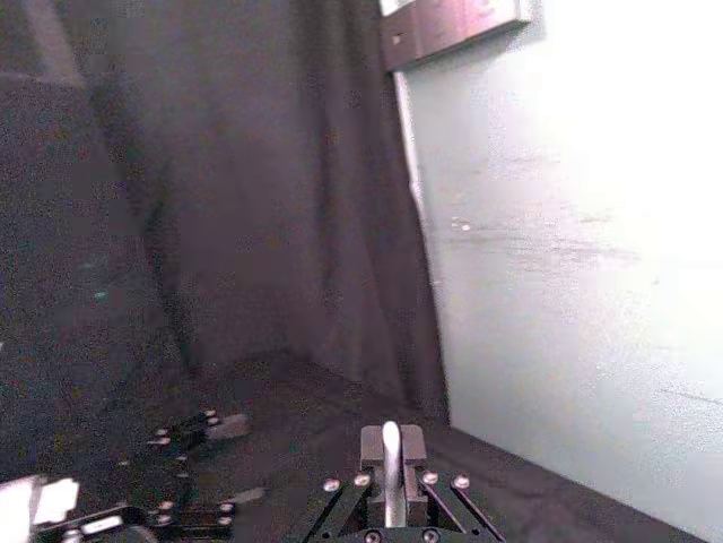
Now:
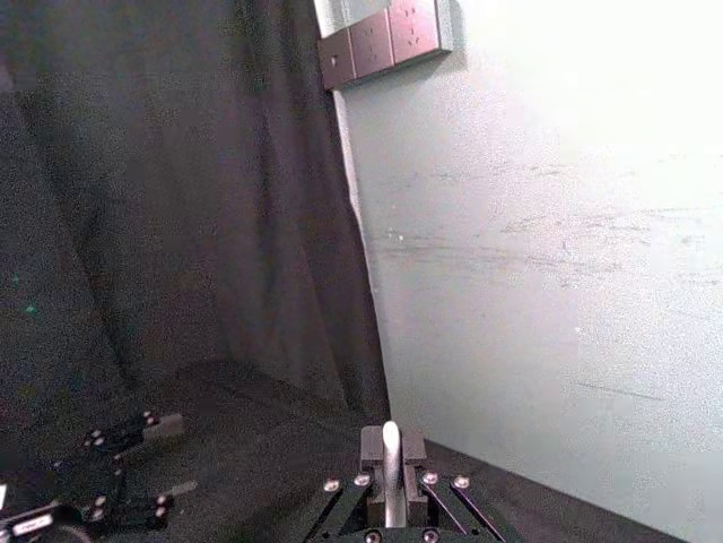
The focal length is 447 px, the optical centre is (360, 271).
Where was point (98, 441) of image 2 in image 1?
[163, 440]
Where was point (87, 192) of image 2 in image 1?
[151, 182]
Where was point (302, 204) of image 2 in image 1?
[361, 192]
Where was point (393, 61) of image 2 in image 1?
[463, 36]
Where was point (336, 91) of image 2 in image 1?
[398, 72]
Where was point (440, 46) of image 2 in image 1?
[517, 17]
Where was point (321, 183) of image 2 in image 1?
[382, 171]
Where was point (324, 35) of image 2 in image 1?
[387, 13]
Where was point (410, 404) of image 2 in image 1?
[471, 403]
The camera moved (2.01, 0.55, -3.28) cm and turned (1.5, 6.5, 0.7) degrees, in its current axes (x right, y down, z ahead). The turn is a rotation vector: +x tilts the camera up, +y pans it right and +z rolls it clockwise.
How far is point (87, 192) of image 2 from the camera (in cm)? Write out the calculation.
Same point in image 1: (151, 182)
Lens distortion: small
With the camera's turn undone = (151, 182) rotated by (-1.5, -6.5, -0.7) degrees = (86, 192)
Disparity in x = 86 − 87 = -1 px, too small to triangulate
Depth ≈ 71.3 cm
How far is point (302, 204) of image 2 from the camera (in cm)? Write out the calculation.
Same point in image 1: (361, 192)
Lens distortion: small
With the camera's turn undone = (361, 192) rotated by (-1.5, -6.5, -0.7) degrees = (309, 204)
Disparity in x = 309 − 302 = 7 px, too small to triangulate
Depth ≈ 89.3 cm
